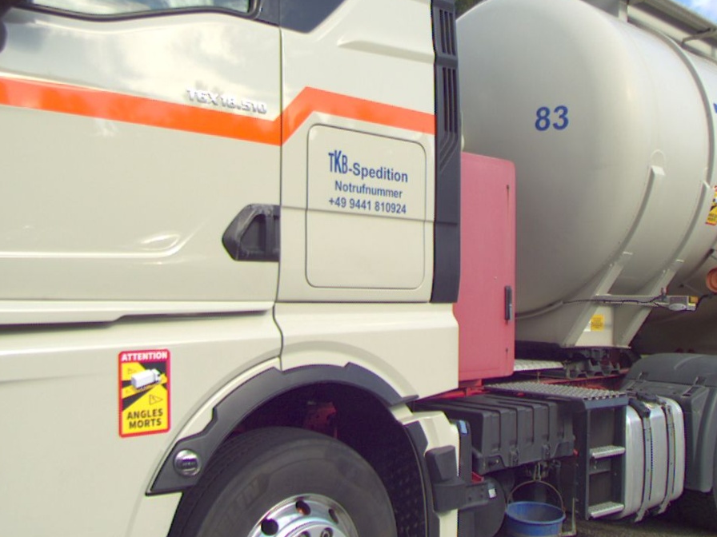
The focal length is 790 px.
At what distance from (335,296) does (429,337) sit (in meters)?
0.49

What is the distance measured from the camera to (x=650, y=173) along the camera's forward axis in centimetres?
474

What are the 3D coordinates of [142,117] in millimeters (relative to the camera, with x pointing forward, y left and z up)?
(2411, 656, 443)

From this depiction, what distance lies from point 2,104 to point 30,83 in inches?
3.9

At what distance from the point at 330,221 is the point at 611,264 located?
2.65 m

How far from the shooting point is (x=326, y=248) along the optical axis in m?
2.89

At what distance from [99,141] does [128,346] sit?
0.59 m

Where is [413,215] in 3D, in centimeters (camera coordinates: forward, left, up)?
(316, -22, 20)

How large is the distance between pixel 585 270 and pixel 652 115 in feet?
3.13

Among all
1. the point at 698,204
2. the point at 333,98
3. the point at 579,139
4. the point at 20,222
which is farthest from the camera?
the point at 698,204

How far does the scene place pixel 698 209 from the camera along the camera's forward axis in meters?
5.21

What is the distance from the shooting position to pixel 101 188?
7.68ft

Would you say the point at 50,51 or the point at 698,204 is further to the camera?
the point at 698,204

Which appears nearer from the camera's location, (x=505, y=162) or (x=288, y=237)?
(x=288, y=237)

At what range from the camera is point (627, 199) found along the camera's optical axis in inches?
185

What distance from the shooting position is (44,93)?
223cm

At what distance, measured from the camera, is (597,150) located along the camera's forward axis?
467cm

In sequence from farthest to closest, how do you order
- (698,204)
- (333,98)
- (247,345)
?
1. (698,204)
2. (333,98)
3. (247,345)

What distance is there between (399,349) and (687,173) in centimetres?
286

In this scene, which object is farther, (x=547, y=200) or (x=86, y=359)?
(x=547, y=200)

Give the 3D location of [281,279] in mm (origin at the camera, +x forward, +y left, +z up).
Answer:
(2757, 269, -37)

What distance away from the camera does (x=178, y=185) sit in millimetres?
2502

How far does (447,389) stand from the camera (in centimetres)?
438
